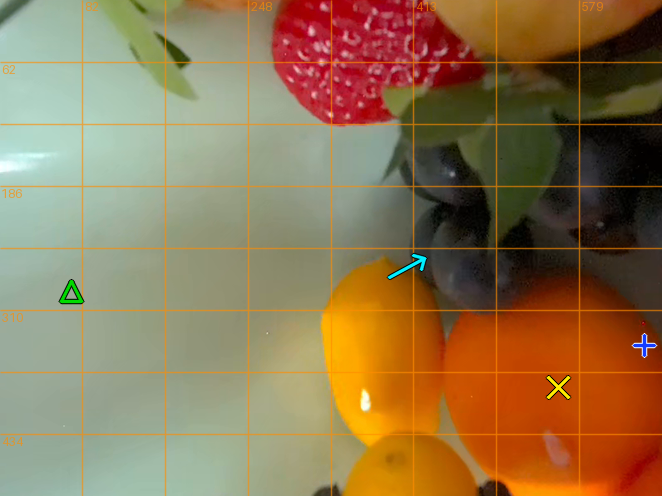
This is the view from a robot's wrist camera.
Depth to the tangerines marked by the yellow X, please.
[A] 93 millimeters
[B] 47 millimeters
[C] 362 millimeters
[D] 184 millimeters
A
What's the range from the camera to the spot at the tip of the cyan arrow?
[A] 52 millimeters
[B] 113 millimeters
B
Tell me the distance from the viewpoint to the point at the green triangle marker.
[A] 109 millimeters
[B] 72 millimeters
A
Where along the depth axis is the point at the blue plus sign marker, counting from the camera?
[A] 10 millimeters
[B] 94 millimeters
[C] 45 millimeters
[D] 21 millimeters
B
